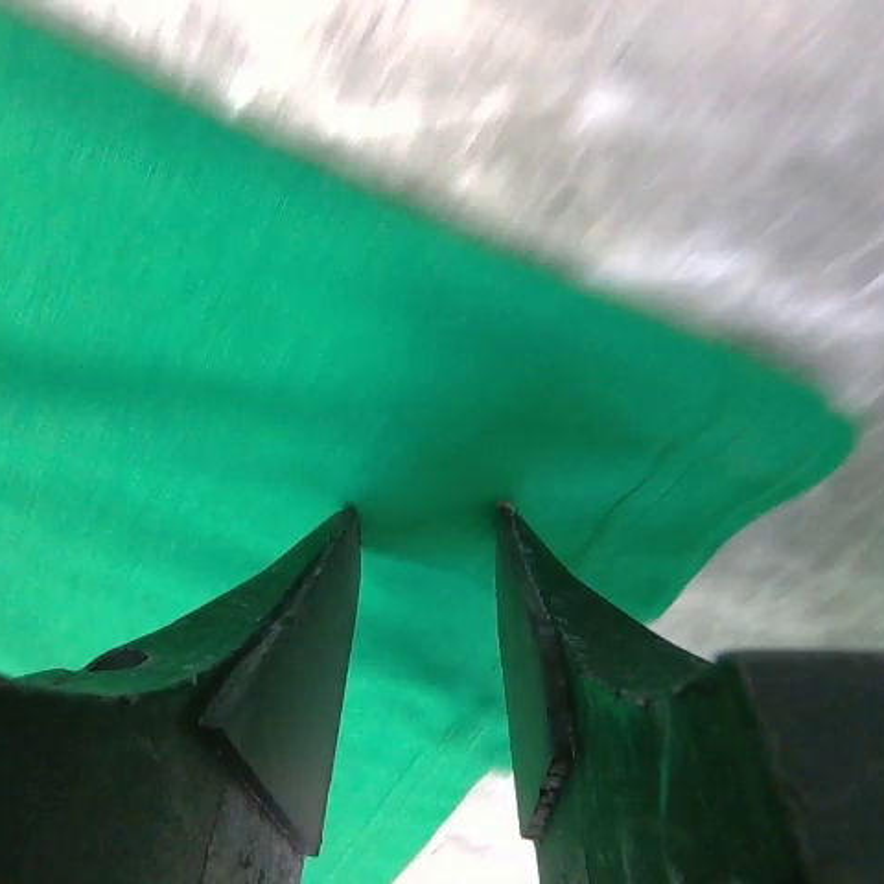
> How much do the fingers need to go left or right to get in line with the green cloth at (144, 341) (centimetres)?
5.2 centimetres to the left
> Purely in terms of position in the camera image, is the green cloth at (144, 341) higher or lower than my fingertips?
higher
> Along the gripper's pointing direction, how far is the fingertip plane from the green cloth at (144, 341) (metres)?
0.019 metres
